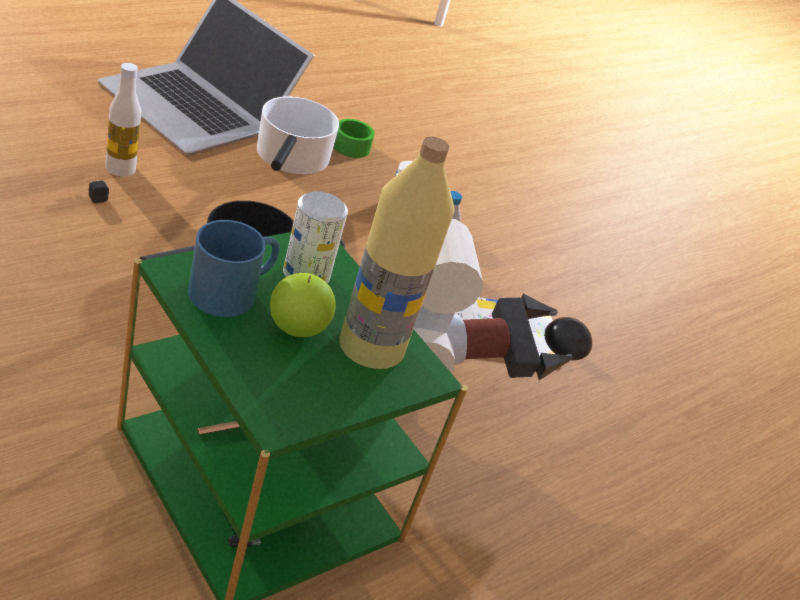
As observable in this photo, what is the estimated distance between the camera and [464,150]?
7.924ft

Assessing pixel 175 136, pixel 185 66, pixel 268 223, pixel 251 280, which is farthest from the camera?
pixel 185 66

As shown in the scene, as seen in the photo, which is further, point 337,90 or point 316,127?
point 337,90

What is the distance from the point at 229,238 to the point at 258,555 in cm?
44.6

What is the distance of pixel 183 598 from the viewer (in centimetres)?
130.6

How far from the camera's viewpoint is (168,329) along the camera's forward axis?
1.68 m

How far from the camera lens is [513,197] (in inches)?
90.70

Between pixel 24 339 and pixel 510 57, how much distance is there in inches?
70.93

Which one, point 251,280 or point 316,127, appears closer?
point 251,280

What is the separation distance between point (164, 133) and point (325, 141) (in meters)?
0.35

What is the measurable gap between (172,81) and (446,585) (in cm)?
140.0

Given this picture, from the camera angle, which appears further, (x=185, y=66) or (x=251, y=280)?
(x=185, y=66)

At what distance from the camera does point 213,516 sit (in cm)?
139.8

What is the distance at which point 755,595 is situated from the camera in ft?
5.12

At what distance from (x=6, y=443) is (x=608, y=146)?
1765 millimetres

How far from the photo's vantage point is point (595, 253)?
7.244 ft

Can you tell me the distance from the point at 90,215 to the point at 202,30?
68.8 cm

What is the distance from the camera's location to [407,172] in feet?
3.64

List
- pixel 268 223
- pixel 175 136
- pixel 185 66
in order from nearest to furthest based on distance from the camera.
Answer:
pixel 268 223, pixel 175 136, pixel 185 66

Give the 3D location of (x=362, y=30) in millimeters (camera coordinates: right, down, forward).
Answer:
(-107, -768, 2794)

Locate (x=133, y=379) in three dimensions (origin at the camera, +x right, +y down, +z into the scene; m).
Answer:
(-0.429, 0.128, 1.577)

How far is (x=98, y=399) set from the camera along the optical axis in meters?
1.53

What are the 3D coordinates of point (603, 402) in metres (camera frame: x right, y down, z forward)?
(0.379, 0.191, 1.824)
